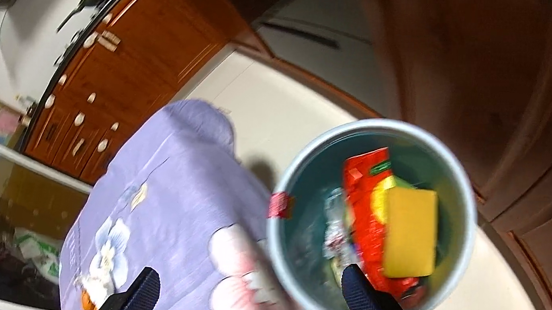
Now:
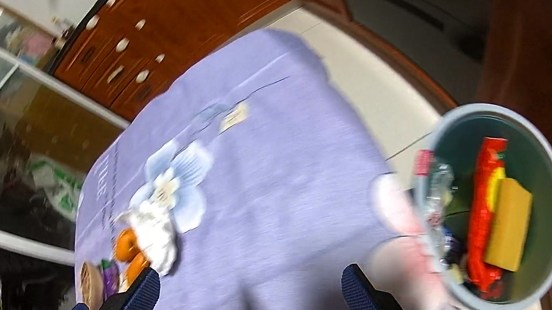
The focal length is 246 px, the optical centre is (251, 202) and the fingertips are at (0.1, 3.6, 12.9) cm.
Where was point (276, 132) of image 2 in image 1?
[161, 206]
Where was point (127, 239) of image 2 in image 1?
[86, 297]
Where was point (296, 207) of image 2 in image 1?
[171, 262]
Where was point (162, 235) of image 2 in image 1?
[104, 292]
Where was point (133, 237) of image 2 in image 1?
[88, 295]
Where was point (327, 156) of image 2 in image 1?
[185, 222]
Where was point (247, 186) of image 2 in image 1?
[147, 250]
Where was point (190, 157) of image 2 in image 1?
[117, 231]
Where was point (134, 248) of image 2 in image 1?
[91, 303]
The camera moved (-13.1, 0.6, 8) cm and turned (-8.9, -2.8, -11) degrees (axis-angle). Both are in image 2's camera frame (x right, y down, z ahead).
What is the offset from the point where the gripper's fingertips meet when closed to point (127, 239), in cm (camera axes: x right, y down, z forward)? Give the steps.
Match in image 1: (86, 297)
Lens distortion: too large to triangulate
Depth by eye ≈ 29.0 cm
Right of the camera ≈ -16.3 cm
Down from the camera ≈ 4.8 cm
From the fingertips = (right, down, depth) - fingertips = (-16.3, 4.8, 29.0) - (0.1, 3.6, 12.9) = (-16.4, 1.2, 16.1) cm
Would the fingertips close on that exact spot? no
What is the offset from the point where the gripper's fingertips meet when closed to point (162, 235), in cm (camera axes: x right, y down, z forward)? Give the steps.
Match in image 1: (104, 292)
Lens distortion: too large to triangulate
Depth by eye ≈ 24.4 cm
Right of the camera ≈ -9.3 cm
Down from the camera ≈ 3.5 cm
From the fingertips = (right, down, depth) - fingertips = (-9.3, 3.5, 24.4) - (0.1, 3.6, 12.9) = (-9.4, -0.1, 11.5) cm
Would the fingertips close on that exact spot? no
